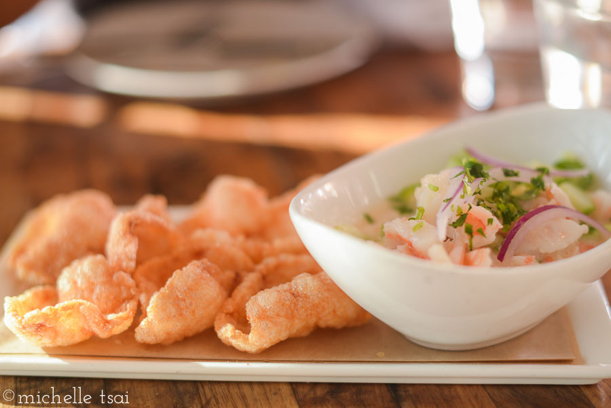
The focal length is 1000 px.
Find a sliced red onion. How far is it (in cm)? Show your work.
Location: (523, 168)
Opposite edges: (464, 149), (586, 174)
Apparent size = √((586 - 464)² + (174 - 149)²) = 125 px
Actual size ≈ 5.3 cm
Depth = focal length × actual size / apparent size = 1000 × 5.3 / 125 = 42.4 cm
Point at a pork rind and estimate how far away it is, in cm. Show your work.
Location: (284, 311)
Opposite edges: (214, 322), (353, 301)
Apparent size = √((353 - 214)² + (322 - 301)²) = 141 px
Actual size ≈ 5.3 cm
Depth = focal length × actual size / apparent size = 1000 × 5.3 / 141 = 37.6 cm
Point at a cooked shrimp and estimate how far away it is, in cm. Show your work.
Location: (411, 236)
Opposite edges: (384, 231), (440, 242)
Apparent size = √((440 - 384)² + (242 - 231)²) = 57 px
Actual size ≈ 2.0 cm
Depth = focal length × actual size / apparent size = 1000 × 2.0 / 57 = 35.1 cm
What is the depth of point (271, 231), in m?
0.465
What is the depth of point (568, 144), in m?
0.452
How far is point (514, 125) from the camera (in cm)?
45.6
